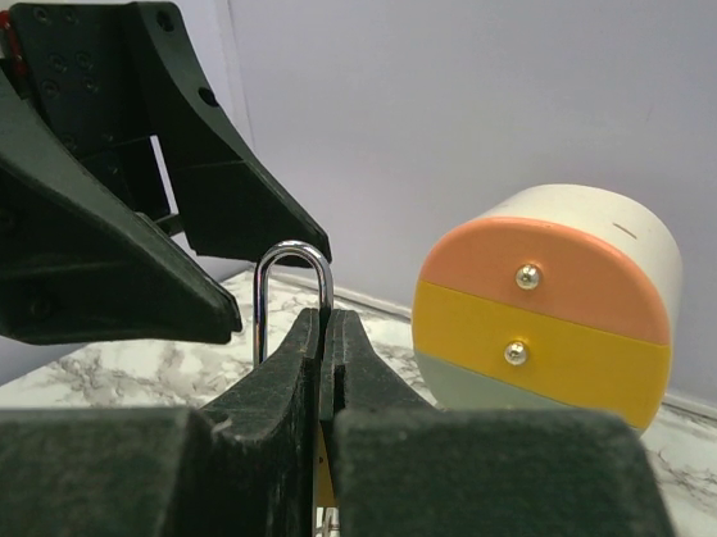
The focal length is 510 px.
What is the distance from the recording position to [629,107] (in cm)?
54.2

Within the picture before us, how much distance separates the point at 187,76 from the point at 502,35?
50.9 centimetres

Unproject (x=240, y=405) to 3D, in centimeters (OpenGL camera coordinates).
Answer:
(-1.9, -2.2, -7.9)

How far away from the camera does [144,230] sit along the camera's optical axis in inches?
5.49

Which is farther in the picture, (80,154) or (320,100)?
(320,100)

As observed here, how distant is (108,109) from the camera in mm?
184

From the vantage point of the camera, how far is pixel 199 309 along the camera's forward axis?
0.14m

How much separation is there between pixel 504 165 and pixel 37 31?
1.859ft

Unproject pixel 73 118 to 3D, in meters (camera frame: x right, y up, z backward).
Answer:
(-0.100, 0.053, -0.173)

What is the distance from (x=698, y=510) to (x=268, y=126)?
2.511 ft

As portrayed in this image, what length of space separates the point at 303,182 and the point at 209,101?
2.210ft

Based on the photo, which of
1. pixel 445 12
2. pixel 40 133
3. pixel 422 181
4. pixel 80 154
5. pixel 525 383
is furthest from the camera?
pixel 422 181

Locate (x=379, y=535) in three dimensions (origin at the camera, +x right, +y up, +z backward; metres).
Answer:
(0.001, -0.016, -0.030)

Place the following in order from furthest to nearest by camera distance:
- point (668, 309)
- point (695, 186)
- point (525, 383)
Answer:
point (695, 186) → point (525, 383) → point (668, 309)

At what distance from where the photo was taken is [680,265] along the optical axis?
511 mm

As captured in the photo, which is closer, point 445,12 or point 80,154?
point 80,154

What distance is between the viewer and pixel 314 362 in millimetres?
102

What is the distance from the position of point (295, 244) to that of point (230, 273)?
0.84m

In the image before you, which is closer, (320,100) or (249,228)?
(249,228)

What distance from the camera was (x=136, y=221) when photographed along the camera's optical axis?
14.0 centimetres

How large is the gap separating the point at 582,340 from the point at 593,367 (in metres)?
0.03

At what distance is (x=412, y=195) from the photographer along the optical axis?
29.10 inches

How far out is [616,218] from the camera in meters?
0.46
